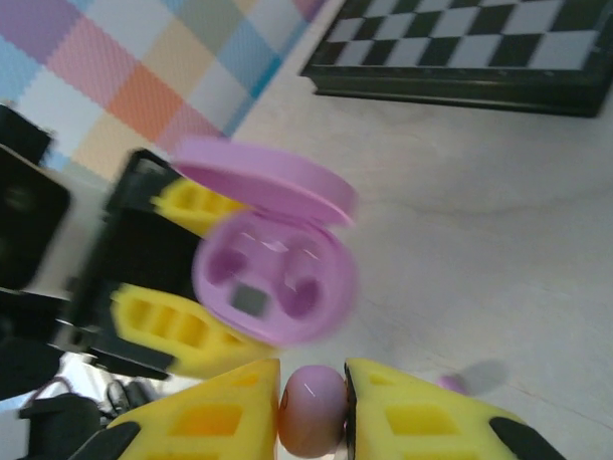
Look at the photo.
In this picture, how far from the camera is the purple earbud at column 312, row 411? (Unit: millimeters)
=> It's roughly 83 millimeters from the lens.
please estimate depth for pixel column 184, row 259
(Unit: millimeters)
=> Approximately 195 millimeters.
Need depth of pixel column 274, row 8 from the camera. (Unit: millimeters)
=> Somewhere near 682 millimeters.
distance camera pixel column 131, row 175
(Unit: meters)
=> The depth is 0.18 meters.
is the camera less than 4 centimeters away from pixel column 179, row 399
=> no
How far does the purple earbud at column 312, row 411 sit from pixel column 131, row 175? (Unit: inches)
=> I get 6 inches.
